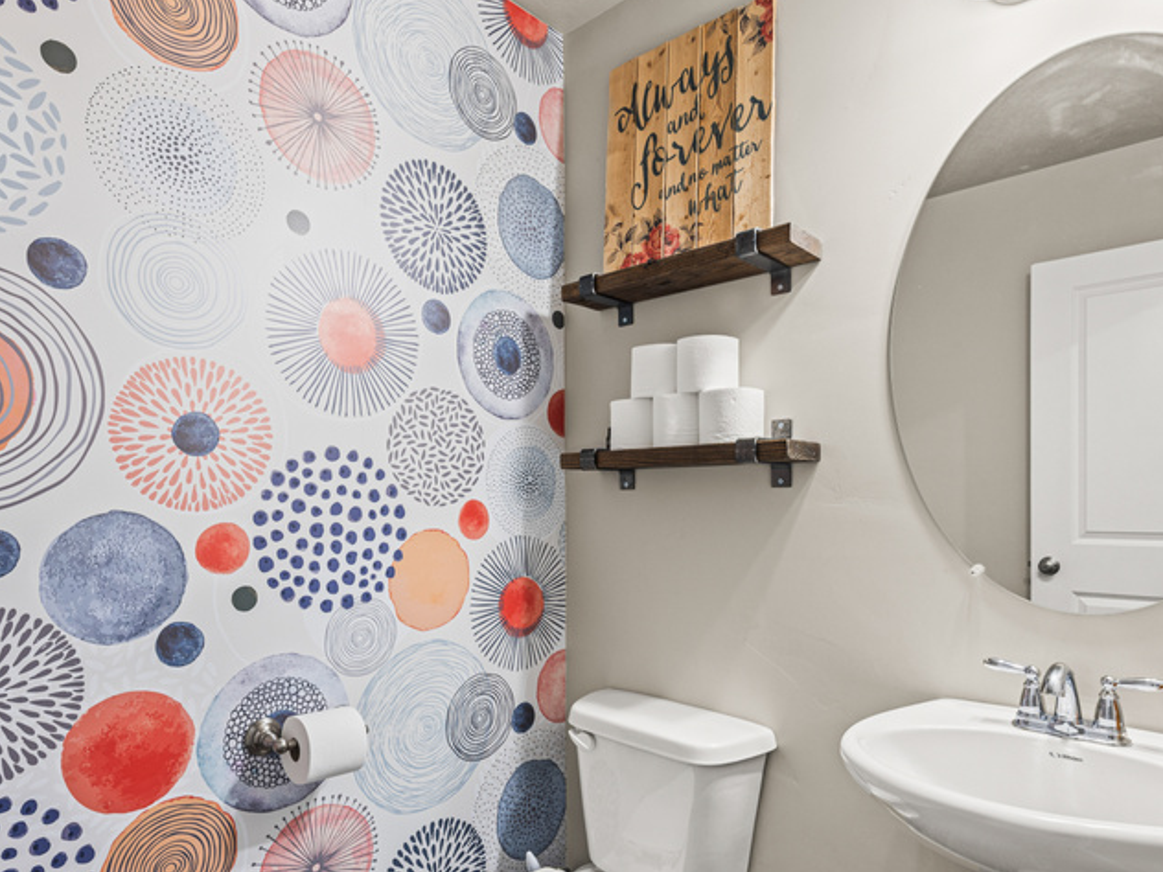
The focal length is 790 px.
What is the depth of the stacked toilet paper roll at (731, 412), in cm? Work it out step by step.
Edge pixels: (698, 415), (764, 415)
Physical size: about 13.3 cm
Size in the image = 764 - 698 = 66 px
Depth = focal length * physical size / size in the image = 790 * 13.3 / 66 = 159.2 cm
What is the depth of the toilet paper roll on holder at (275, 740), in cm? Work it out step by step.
Edge pixels: (243, 743), (366, 729)
Physical size: about 22.6 cm
Size in the image = sqrt((366 - 243)^2 + (743 - 729)^2) = 124 px
Depth = focal length * physical size / size in the image = 790 * 22.6 / 124 = 144.0 cm
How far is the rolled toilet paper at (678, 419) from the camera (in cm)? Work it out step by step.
Edge pixels: (675, 392), (675, 446)
Physical size: about 11.3 cm
Size in the image = 446 - 392 = 54 px
Depth = focal length * physical size / size in the image = 790 * 11.3 / 54 = 165.3 cm
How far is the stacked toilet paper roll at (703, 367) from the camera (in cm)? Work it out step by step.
Edge pixels: (676, 364), (739, 364)
Physical size: about 13.0 cm
Size in the image = 739 - 676 = 63 px
Depth = focal length * physical size / size in the image = 790 * 13.0 / 63 = 163.0 cm
